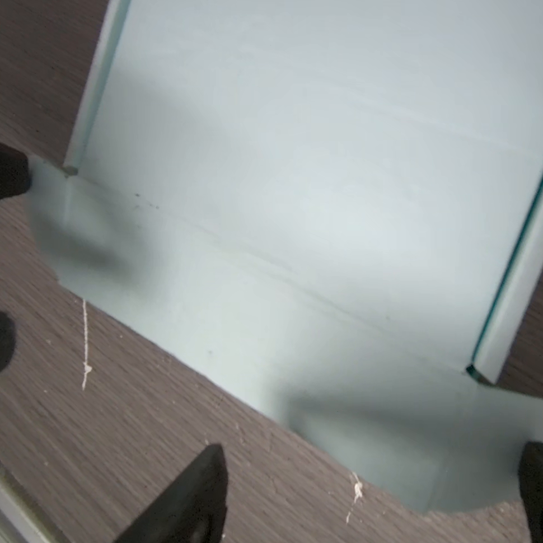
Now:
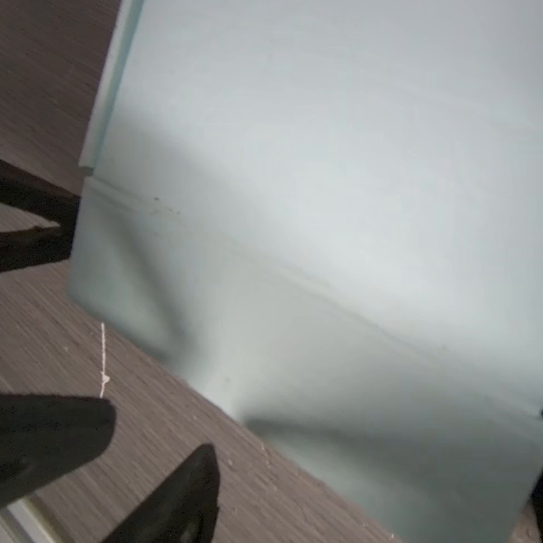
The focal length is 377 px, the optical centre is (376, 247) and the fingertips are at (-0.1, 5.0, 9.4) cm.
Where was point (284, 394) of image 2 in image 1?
[261, 364]
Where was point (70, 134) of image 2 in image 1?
[55, 137]
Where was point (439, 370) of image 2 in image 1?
[384, 338]
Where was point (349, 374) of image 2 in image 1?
[308, 346]
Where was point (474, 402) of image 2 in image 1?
[413, 363]
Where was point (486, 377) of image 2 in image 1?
[422, 341]
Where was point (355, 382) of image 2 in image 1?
[313, 352]
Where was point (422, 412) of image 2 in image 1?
[369, 375]
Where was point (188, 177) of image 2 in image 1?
[169, 174]
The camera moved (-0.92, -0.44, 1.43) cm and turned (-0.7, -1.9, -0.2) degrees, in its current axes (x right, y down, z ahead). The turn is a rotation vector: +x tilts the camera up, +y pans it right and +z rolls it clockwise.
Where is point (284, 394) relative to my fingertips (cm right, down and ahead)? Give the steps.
Same point in image 1: (261, 364)
Lens distortion: small
Without the rotation = (261, 364) rotated by (0.7, 1.9, 0.2) degrees = (275, 358)
Shift in y = 358 - 394 = -36 px
Pixels from centre = 358 - 247 = 111 px
Depth = (focal length * move down - pixels from centre * move ahead) / shift = (377 * (-0.44) - 111 * 1.43) / (-36) = (-165.88 - 158.73) / (-36) = -324.61 / (-36) = 9.0 cm
Right of the camera ≈ -2.2 cm
Down from the camera ≈ 3.3 cm
From the fingertips = (right, down, depth) - fingertips = (-2.2, 3.3, 9.0) - (-0.1, 5.0, 9.4) = (-2.1, -1.7, -0.4) cm
Is that point where the fingertips would close? maybe
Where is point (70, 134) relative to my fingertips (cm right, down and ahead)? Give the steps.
Same point in image 1: (55, 137)
Lens distortion: small
Without the rotation = (55, 137) rotated by (0.7, 1.9, 0.2) degrees = (75, 134)
Shift in x = 75 - 70 = 5 px, too small to triangulate
Depth ≈ 18.1 cm
Right of the camera ≈ -14.7 cm
Down from the camera ≈ -5.1 cm
From the fingertips = (right, down, depth) - fingertips = (-14.7, -5.1, 18.1) - (-0.1, 5.0, 9.4) = (-14.6, -10.1, 8.7) cm
Is that point where the fingertips would close? no
